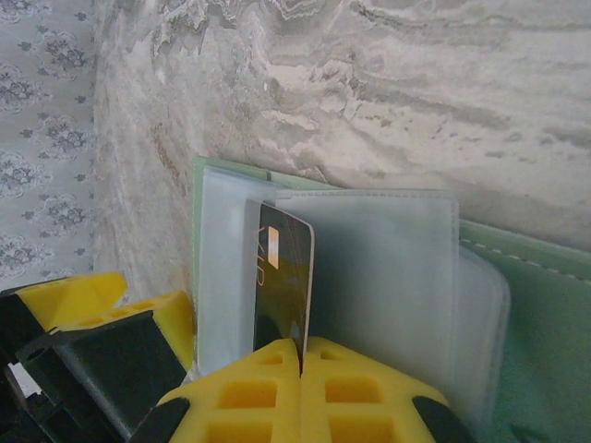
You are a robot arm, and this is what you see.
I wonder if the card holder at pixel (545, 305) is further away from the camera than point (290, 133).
no

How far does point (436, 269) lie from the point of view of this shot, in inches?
3.0 inches, roughly.

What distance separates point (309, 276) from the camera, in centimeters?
It's 8.6 centimeters away.

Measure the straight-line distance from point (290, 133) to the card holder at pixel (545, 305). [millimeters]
My estimate is 85 millimeters.

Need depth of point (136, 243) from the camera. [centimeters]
About 30.2 centimeters from the camera.

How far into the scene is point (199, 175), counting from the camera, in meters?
Looks like 0.175 meters.

